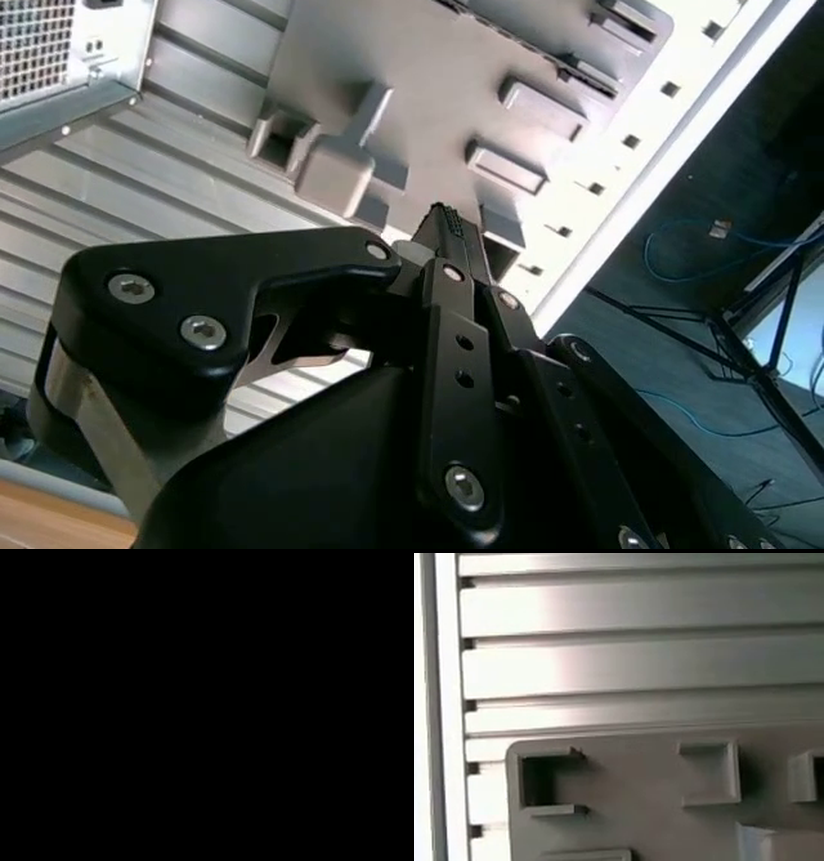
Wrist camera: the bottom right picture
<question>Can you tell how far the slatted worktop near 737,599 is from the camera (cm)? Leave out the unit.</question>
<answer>38.9</answer>
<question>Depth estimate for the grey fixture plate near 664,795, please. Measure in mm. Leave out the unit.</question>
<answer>364</answer>
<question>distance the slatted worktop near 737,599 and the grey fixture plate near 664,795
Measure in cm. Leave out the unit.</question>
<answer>13.5</answer>
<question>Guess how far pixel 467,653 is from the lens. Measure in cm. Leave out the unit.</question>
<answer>39.8</answer>
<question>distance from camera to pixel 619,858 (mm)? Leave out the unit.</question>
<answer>351</answer>
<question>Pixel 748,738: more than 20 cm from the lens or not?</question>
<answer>yes</answer>
